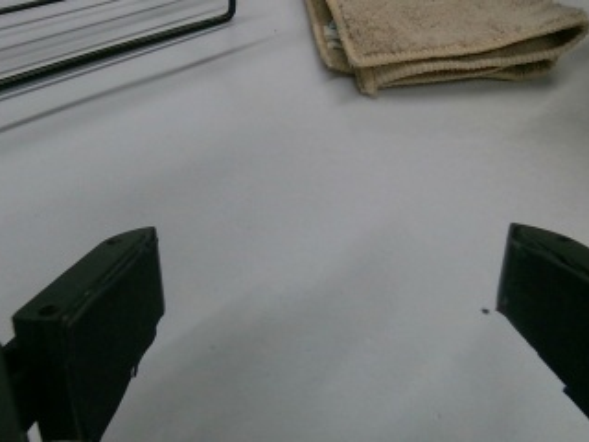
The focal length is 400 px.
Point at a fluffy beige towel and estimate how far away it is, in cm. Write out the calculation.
Position in the image: (398, 41)
Opposite edges: (319, 47), (569, 47)
Size in pixels = 569 − 319 = 250 px
Physical size ≈ 13.3 cm
Depth = focal length × physical size / size in pixels = 400 × 13.3 / 250 = 21.3 cm
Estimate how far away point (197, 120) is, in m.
0.18
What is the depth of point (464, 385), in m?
0.12
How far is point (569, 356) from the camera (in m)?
0.07
